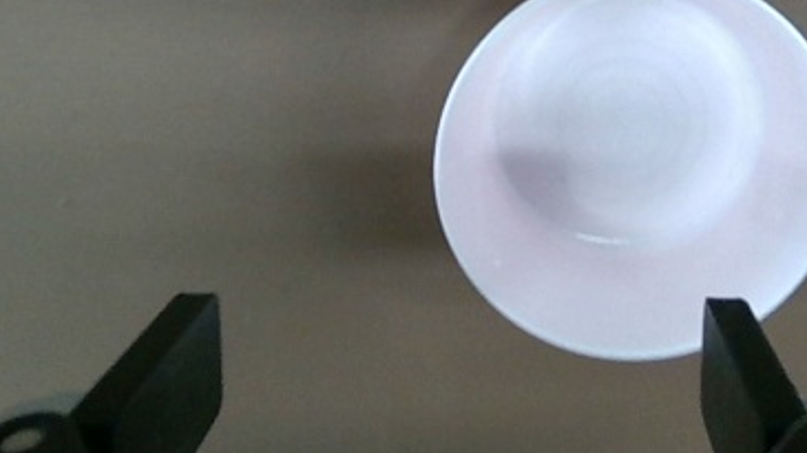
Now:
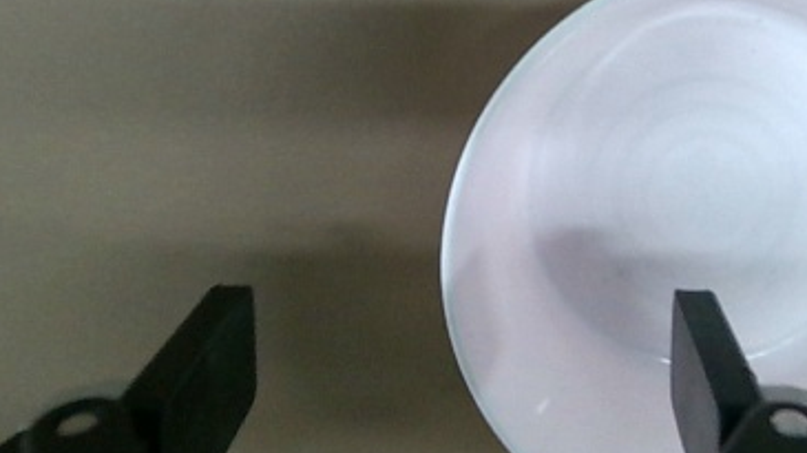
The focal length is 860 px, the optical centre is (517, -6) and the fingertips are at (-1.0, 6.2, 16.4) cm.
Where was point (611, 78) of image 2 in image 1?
[552, 41]
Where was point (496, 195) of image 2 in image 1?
[471, 125]
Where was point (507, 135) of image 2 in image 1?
[478, 82]
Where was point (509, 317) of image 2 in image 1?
[480, 205]
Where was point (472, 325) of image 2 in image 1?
[455, 213]
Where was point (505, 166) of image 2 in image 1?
[477, 106]
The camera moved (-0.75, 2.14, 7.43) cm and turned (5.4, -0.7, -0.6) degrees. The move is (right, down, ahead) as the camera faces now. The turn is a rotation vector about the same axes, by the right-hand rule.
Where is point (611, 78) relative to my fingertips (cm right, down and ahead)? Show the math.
In image 1: (552, 41)
Lens distortion: small
With the camera's turn undone = (552, 41) rotated by (-5.4, 0.7, 0.6) degrees = (562, 123)
Parallax in x = 562 - 611 = -49 px
Pixels from centre = 562 - 517 = 45 px
Depth = (focal length * move right - pixels from centre * move ahead) / parallax = (860 * (-0.75) - 45 * 7.43) / (-49) = (-645 - 334.35) / (-49) = -979.35 / (-49) = 20.0 cm
Right of the camera = (x - centre x) * depth / focal length = (611 - 517) * 20.0 / 860 = 2.2 cm
Down from the camera = (y - centre y) * depth / focal length = (78 - (-6)) * 20.0 / 860 = 2.0 cm
From the fingertips = (right, down, depth) - fingertips = (2.2, 2.0, 20.0) - (-1.0, 6.2, 16.4) = (3.2, -4.2, 3.6) cm
Between the fingers? no
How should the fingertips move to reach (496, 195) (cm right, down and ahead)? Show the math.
In image 1: (471, 125)
Lens distortion: small, but the shift is too small to rely on once the turn is undone
Estimated depth: about 19.4 cm
Right of the camera = (x - centre x) * depth / focal length = (496 - 517) * 19.4 / 860 = -0.5 cm
Down from the camera = (y - centre y) * depth / focal length = (195 - (-6)) * 19.4 / 860 = 4.5 cm
From the fingertips = (right, down, depth) - fingertips = (-0.5, 4.5, 19.4) - (-1.0, 6.2, 16.4) = (0.5, -1.7, 3.0) cm
Between the fingers? no
